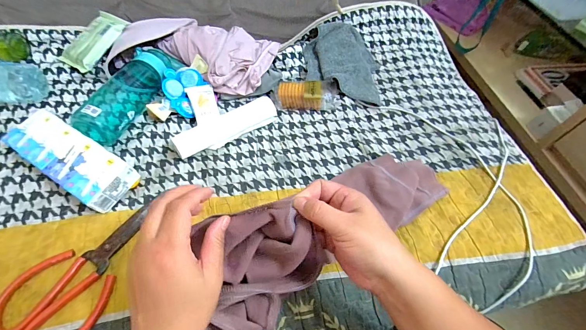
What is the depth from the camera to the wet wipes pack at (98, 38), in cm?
55.2
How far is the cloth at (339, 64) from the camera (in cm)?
59.7
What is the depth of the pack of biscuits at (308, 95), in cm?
55.4
